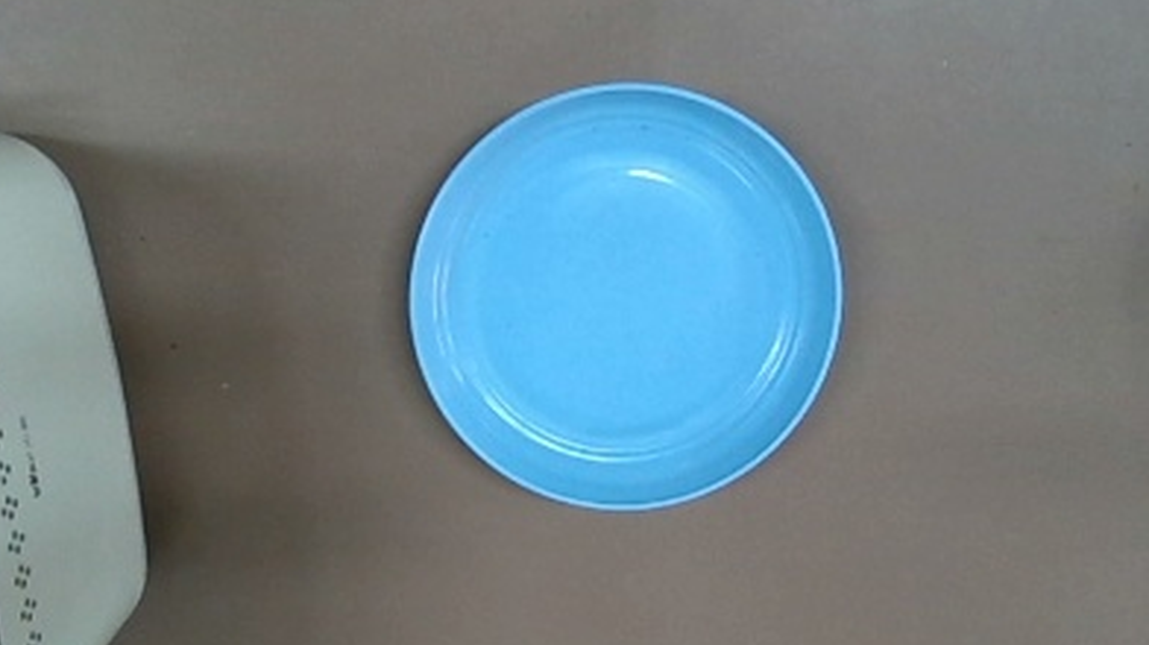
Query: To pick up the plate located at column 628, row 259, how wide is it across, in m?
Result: 0.198 m or so.
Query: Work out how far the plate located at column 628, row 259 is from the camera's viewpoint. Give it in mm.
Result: About 533 mm from the camera.
